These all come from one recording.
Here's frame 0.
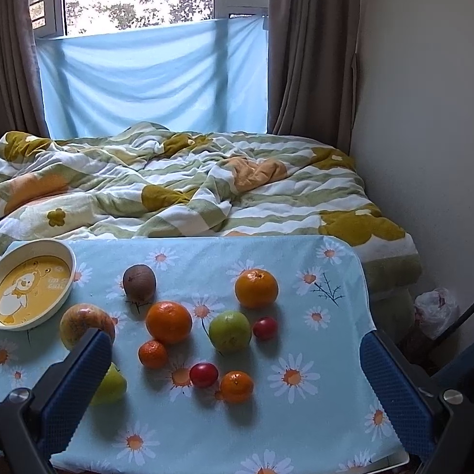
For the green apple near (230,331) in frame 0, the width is 5.0 cm.
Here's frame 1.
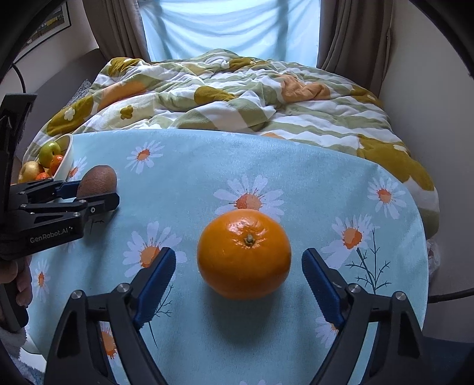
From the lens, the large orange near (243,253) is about 9.0 cm away.
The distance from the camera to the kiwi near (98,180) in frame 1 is 14.6 cm.
